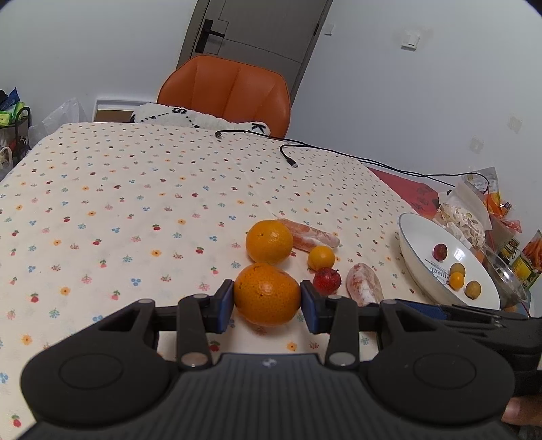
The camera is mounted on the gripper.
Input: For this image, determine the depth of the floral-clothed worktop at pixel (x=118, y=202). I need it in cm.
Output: 21.5 cm.
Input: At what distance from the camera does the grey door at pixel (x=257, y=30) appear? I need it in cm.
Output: 127.7 cm.
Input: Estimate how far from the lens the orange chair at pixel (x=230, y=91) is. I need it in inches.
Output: 32.5 in.
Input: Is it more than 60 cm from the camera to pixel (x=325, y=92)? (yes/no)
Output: Yes.
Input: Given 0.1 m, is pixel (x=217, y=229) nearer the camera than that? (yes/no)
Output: No.
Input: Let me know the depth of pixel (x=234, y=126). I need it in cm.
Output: 78.8 cm.
